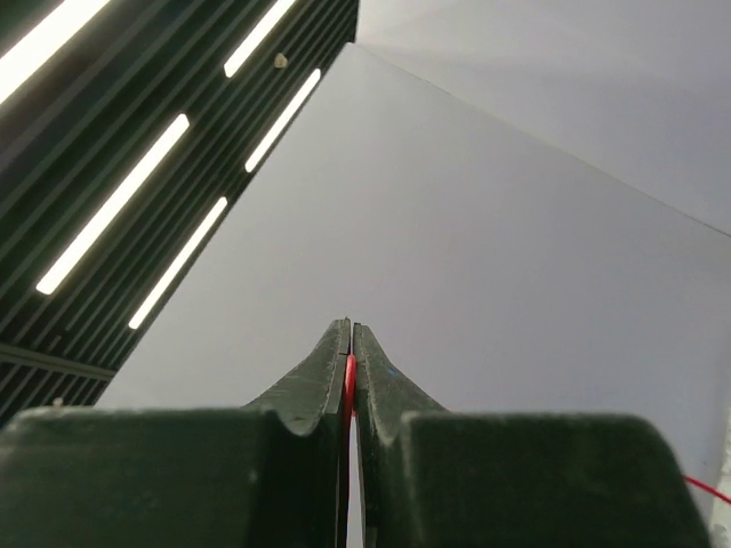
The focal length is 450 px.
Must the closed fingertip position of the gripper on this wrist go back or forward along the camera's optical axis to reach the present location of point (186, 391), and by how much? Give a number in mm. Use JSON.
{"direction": "forward", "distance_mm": 586}

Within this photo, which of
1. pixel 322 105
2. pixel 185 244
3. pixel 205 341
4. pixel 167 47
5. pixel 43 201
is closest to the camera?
pixel 205 341

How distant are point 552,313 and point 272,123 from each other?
3306 mm

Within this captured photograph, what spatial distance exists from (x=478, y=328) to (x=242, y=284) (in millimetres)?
432

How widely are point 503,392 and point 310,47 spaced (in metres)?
3.694

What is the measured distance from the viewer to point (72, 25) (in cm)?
164.8

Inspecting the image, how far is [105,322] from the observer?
271.2cm

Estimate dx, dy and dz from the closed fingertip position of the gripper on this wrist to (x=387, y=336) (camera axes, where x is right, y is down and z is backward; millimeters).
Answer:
(57, 85, -648)

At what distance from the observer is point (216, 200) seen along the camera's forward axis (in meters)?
3.357

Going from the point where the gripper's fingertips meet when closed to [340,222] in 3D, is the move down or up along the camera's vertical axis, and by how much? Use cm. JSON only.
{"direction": "up", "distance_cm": 12.5}

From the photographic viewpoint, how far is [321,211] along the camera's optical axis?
0.859 m

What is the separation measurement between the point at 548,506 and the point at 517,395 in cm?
82.5

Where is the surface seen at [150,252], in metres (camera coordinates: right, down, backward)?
(-1.311, -0.161, -2.834)

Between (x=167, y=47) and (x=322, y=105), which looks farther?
(x=167, y=47)

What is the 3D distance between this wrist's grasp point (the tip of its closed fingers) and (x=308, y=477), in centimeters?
9.9

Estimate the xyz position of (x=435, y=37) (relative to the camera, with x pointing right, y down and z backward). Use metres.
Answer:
(0.155, -0.472, -0.870)

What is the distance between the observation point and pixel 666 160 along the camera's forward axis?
84.6 cm

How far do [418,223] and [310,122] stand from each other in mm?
308

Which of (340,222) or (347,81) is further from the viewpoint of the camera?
(347,81)

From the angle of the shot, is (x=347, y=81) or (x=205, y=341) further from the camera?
(x=347, y=81)

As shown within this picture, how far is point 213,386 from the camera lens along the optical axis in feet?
2.433

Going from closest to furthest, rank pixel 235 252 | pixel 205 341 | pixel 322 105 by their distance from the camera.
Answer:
pixel 205 341 < pixel 235 252 < pixel 322 105

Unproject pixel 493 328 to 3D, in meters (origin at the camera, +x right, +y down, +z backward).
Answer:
(0.252, 0.091, -0.819)

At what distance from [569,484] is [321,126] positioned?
952mm

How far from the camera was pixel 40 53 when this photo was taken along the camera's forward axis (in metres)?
1.577

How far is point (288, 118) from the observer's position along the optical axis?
12.840 ft

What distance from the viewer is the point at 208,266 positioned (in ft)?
2.641
